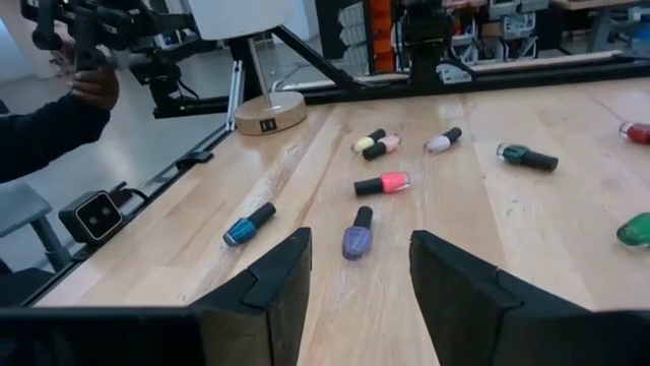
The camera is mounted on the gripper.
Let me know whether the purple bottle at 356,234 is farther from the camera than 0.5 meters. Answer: No.
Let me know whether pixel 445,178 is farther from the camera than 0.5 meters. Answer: No.
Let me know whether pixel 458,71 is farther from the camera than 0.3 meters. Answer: Yes.
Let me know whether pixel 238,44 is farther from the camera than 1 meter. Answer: No.
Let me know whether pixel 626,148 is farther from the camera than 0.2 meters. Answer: Yes.
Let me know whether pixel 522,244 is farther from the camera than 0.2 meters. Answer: Yes.
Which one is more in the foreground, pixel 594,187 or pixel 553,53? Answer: Pixel 594,187.
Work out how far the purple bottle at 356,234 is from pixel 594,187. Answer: 0.240 meters.
